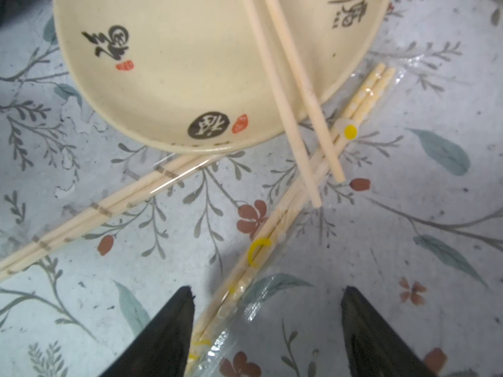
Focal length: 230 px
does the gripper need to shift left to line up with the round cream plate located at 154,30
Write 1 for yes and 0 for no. 1
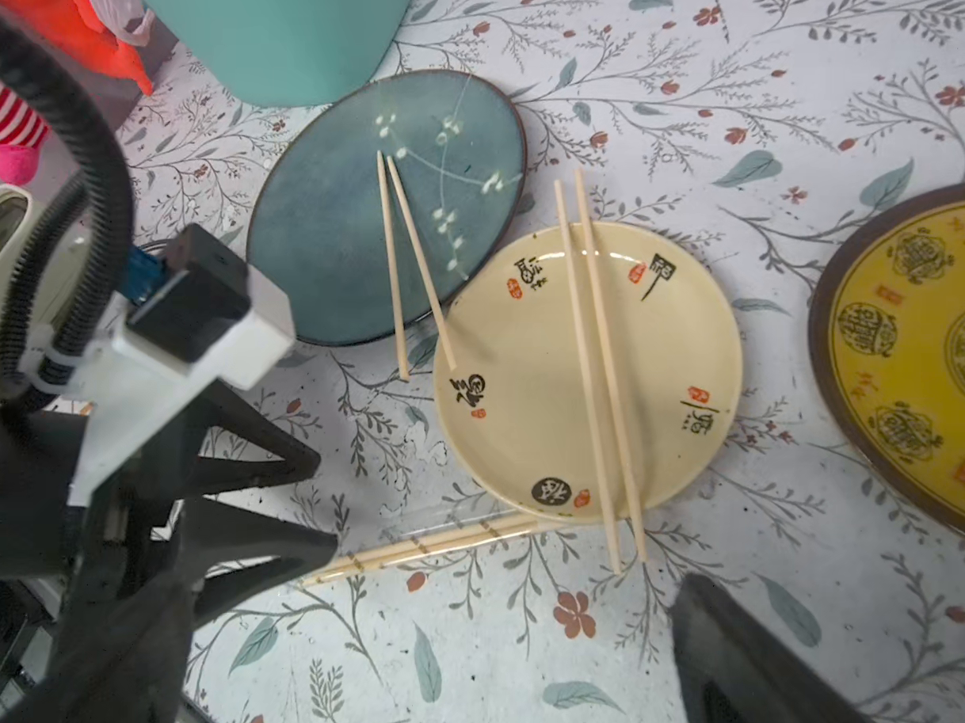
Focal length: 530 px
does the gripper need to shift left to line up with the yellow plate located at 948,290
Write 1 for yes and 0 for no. 0
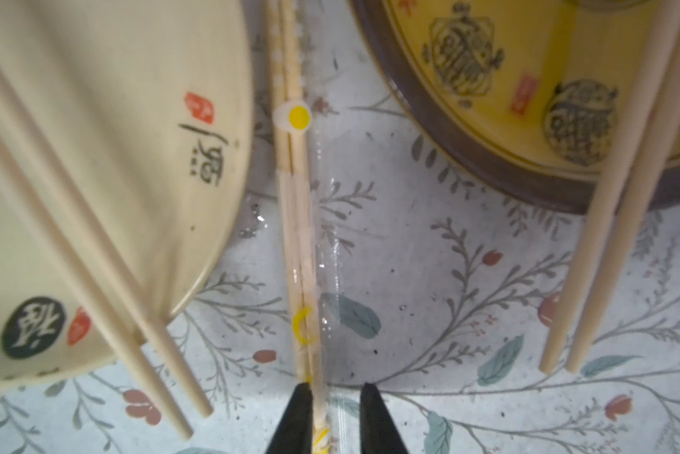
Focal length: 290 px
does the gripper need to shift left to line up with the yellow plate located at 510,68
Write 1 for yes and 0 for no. 0
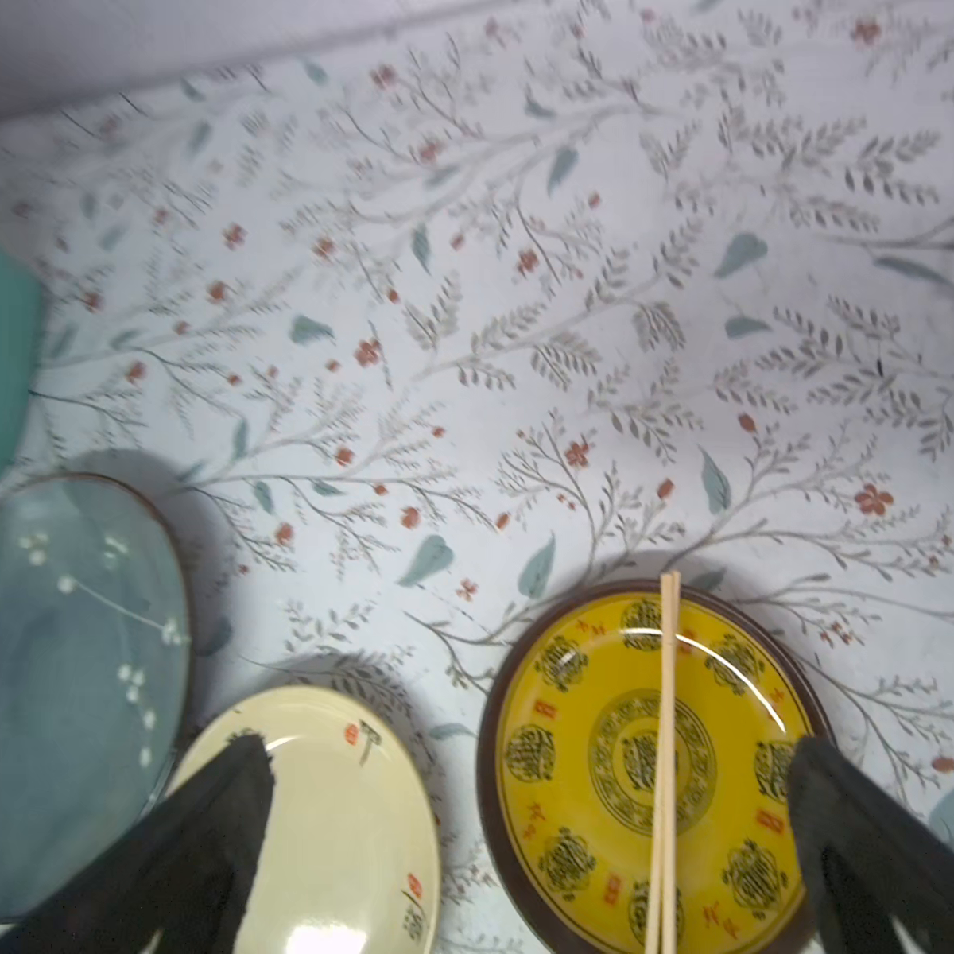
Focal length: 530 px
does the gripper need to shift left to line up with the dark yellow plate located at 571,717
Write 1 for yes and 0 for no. 0
